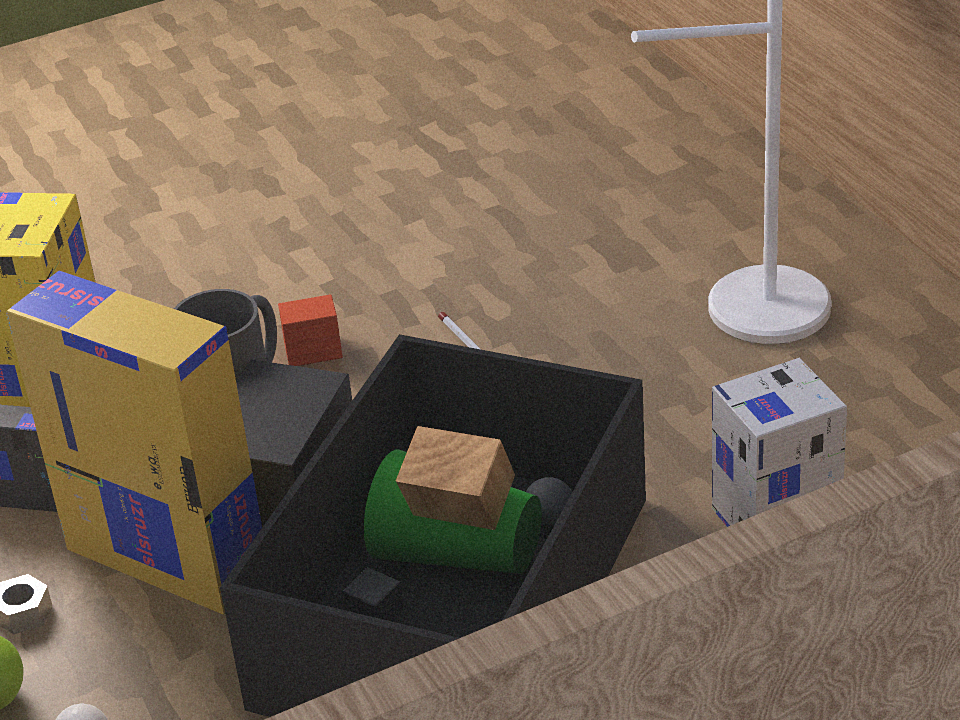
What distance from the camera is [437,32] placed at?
224.6cm

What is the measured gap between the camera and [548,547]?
1.389 meters

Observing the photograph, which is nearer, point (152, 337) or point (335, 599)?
point (152, 337)

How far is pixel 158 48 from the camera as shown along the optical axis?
226.2 cm

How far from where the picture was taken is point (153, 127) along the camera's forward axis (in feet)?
6.966

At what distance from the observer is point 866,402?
66.12 inches

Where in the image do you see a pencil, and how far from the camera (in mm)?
[457, 330], 1788 mm

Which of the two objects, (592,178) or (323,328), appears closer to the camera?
(323,328)

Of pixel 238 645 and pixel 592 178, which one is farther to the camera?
pixel 592 178

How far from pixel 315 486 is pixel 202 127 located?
28.90 inches

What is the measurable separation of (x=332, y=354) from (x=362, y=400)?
24.3 cm

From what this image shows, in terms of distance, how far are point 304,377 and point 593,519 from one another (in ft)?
0.935

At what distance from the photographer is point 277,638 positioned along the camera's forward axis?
1389 mm

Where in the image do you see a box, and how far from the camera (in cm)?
(774,439), 147.3 cm

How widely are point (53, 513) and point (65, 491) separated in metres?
0.091

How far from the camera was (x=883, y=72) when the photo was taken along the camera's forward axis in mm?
1808

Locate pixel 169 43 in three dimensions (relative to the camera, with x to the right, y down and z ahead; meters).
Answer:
(-0.345, -0.352, 2.270)

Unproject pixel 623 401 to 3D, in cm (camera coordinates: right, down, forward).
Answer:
(10.6, 3.1, 151.0)

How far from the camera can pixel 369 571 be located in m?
1.509
